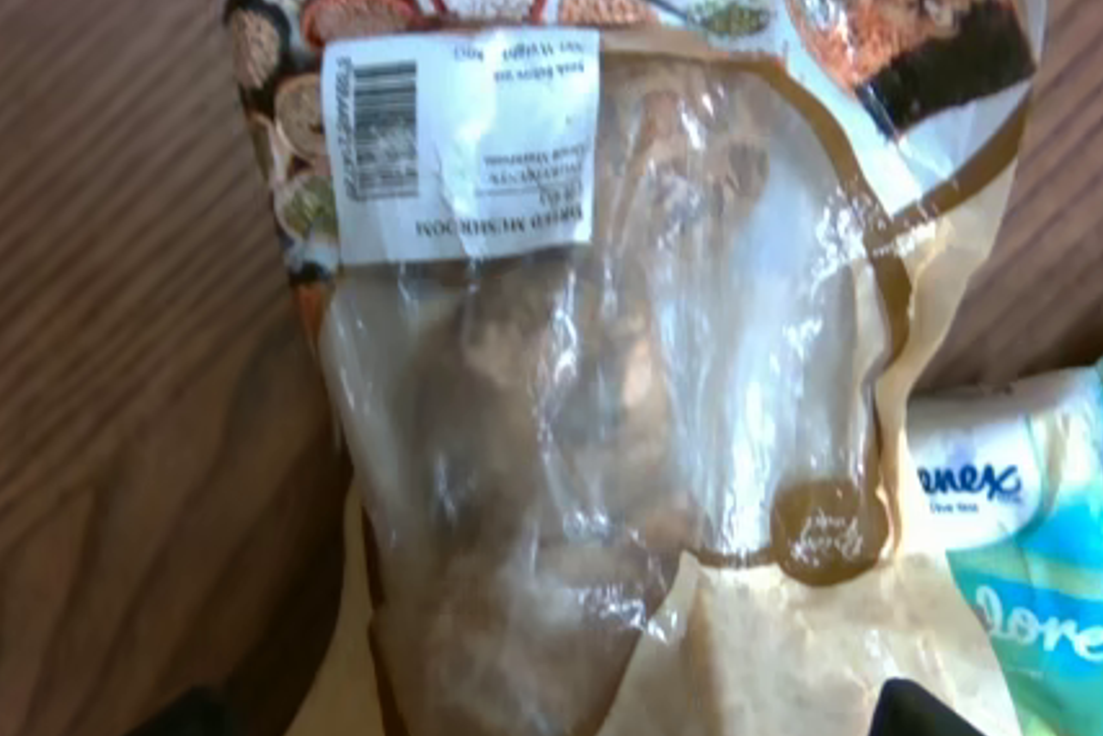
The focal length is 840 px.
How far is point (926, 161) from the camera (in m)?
0.146
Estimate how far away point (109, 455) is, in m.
0.176
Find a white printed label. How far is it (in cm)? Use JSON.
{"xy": [455, 109], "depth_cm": 13.3}
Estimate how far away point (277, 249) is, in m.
0.170
